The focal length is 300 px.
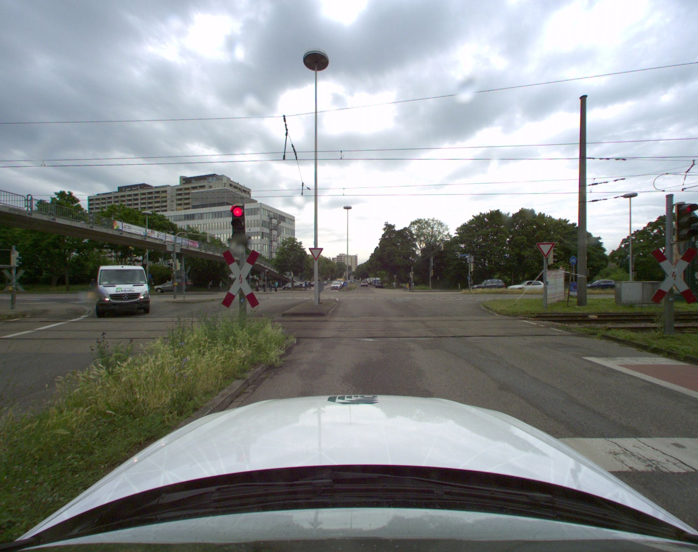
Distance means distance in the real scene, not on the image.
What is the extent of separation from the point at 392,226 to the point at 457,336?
6037 centimetres

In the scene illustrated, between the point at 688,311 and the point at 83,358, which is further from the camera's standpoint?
the point at 688,311

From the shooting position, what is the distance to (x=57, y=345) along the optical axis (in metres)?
7.40

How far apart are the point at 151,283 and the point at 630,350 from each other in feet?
60.2

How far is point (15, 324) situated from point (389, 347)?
1409 cm

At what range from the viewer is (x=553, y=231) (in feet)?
170

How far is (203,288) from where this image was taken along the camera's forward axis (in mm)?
60739

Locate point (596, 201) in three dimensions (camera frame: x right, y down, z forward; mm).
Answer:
(12545, -3733, 15479)

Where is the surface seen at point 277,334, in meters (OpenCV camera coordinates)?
(-1.60, 1.31, 6.83)

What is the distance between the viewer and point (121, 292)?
1363 centimetres

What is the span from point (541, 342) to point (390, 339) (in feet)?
11.8

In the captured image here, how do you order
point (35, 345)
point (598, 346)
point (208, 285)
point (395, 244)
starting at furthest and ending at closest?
point (395, 244)
point (208, 285)
point (35, 345)
point (598, 346)

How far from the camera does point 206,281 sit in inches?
2403

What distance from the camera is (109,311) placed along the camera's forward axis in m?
13.6

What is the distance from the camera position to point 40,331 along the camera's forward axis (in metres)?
9.75

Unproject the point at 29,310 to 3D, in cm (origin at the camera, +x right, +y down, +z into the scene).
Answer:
(-1685, 181, 1605)

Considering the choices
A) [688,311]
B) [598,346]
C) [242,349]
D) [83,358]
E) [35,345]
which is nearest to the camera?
[242,349]

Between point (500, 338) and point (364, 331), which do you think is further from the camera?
point (364, 331)

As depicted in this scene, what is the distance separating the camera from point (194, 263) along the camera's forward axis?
205 ft

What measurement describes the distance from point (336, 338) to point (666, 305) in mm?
18791

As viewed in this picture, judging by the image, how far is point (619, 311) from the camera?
571 inches

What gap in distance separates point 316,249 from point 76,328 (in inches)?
424

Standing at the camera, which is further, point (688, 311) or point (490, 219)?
point (490, 219)
